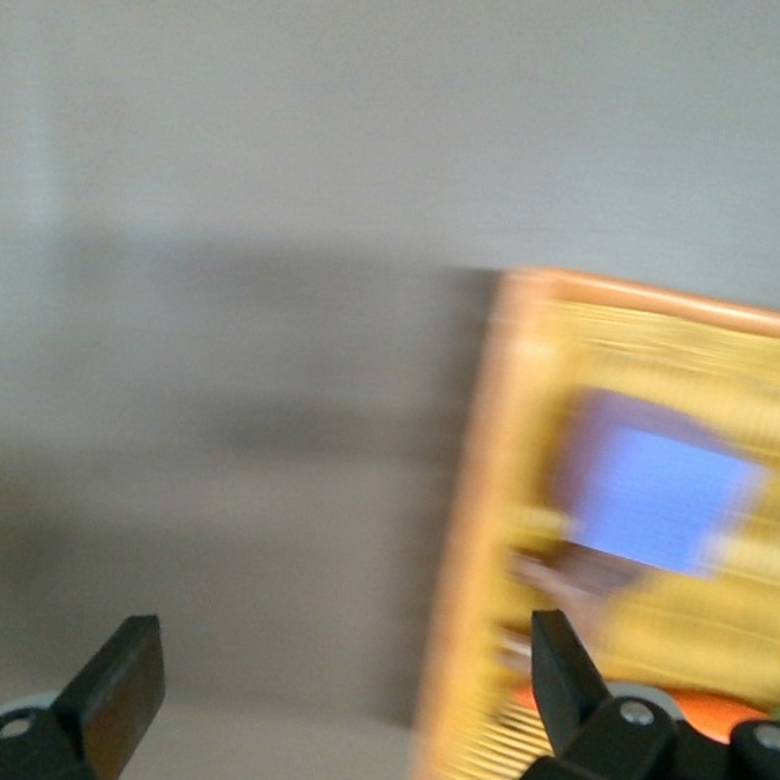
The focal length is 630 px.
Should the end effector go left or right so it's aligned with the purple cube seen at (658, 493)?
right
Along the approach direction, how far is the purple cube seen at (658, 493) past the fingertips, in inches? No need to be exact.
5
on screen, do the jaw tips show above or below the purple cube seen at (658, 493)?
below
